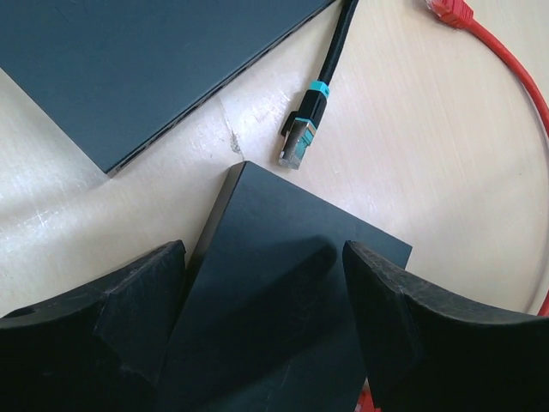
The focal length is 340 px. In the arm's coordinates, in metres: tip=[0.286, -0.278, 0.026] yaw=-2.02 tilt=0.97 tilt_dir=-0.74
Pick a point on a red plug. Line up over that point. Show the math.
Red plug: pixel (455, 12)
Spot straight below the gripper: (263, 247)
Offset right in the image ≈ 0.121 m
Offset up in the image ≈ 0.134 m
Image right, in the arm's axes = (cos(yaw), sin(yaw)) = (cos(-2.02), sin(-2.02)) = (-0.434, -0.901)
Image up, in the arm's axes = (-sin(yaw), cos(yaw)) = (0.901, -0.434)
Move = offset right * image right + offset up * image up = 0.121 * (-0.434, -0.901) + 0.134 * (0.901, -0.434) = (0.068, -0.167) m
Target = tip + move = (0.286, -0.278) + (0.068, -0.167) = (0.354, -0.445) m
Distance to move = sqrt(0.068^2 + (-0.167)^2) = 0.180 m
Lined up already (within 0.02 m)? 0.180 >= 0.02, so no
